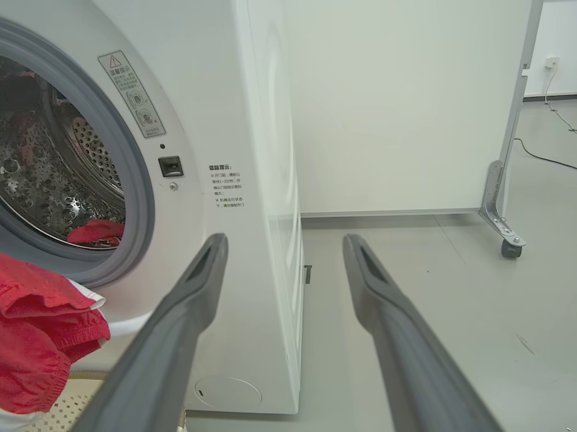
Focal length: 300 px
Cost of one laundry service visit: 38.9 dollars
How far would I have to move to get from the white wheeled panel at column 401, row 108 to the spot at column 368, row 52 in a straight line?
16.1cm.
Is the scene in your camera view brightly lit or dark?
The scene is brightly and fairly evenly lit.
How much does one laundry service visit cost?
38.9 dollars
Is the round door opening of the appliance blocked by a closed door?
No, the opening is uncovered and you can see into the drum.
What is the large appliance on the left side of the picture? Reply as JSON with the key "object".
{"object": "washing machine"}
